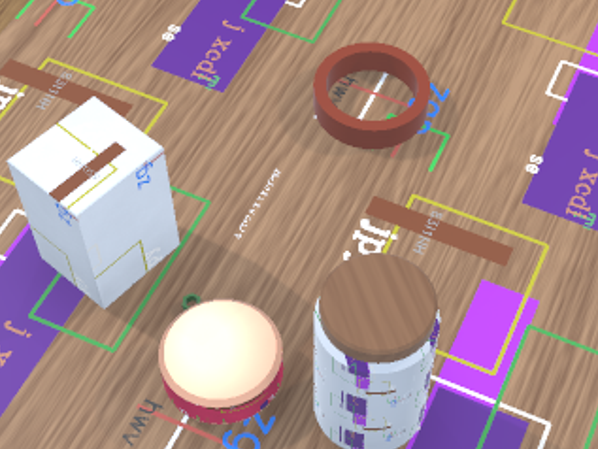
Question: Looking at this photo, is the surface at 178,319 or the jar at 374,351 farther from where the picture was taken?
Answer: Probably the surface at 178,319.

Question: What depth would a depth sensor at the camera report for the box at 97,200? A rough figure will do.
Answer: 77 centimetres or so.

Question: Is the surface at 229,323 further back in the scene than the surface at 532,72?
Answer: nope

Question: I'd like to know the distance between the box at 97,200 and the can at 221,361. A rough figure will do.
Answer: 14 centimetres or so.

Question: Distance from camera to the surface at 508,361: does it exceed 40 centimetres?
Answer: yep

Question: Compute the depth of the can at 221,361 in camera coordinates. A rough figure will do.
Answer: I'd say 79 centimetres.

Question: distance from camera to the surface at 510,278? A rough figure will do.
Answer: That's 87 centimetres.

